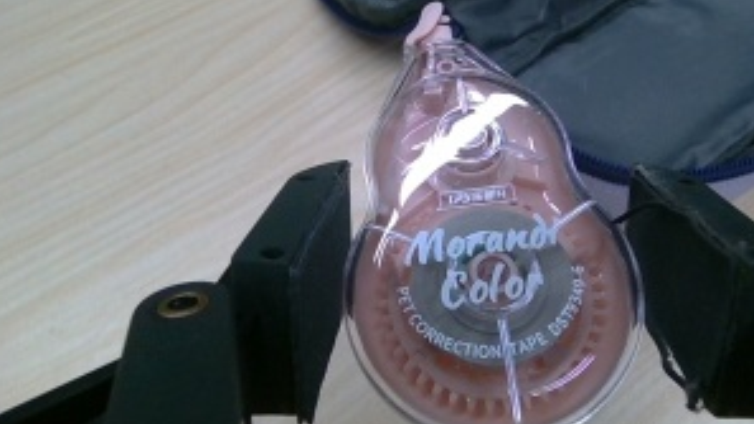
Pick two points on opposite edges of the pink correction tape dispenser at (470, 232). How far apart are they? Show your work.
Physical size: about 4.3 cm
Edge pixels: (349, 297), (575, 176)
Size in the image = sqrt((575 - 349)^2 + (297 - 176)^2) = 256 px
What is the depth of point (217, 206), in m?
0.215
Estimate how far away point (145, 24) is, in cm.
27.5
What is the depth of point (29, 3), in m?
0.288
